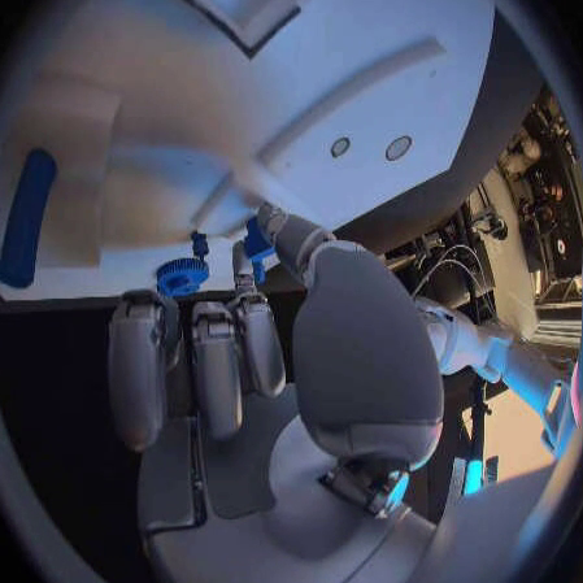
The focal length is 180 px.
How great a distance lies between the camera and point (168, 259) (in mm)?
145

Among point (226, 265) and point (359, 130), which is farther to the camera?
point (226, 265)

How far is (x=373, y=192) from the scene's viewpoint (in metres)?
0.156

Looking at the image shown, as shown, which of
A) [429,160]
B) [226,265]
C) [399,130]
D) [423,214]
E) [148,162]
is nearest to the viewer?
[148,162]

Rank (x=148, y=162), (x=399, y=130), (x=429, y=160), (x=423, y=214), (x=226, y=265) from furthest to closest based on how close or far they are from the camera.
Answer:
(x=423, y=214), (x=226, y=265), (x=429, y=160), (x=399, y=130), (x=148, y=162)

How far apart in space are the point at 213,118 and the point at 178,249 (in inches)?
4.42

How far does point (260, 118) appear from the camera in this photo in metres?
0.067

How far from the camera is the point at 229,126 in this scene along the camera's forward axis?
0.211 ft

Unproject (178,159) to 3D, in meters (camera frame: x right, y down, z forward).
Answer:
(-0.057, -0.053, 0.067)

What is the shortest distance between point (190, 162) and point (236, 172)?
2.8cm

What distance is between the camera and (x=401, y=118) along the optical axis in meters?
0.072

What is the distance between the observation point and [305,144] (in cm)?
8.1

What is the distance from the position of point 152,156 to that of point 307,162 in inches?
3.37

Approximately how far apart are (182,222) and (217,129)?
0.230ft

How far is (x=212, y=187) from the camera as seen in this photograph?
95mm

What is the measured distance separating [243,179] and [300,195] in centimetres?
4.7

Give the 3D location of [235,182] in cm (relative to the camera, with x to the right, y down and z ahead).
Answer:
(-3.3, -5.2, 9.3)

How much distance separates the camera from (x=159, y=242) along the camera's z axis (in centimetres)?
11.7

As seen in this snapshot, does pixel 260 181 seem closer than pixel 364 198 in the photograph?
Yes

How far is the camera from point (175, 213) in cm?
10.0

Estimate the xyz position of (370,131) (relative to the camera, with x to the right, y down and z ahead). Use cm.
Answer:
(4.7, -7.5, 8.0)

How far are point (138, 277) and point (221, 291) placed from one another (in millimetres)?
176

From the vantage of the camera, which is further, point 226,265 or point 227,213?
point 226,265
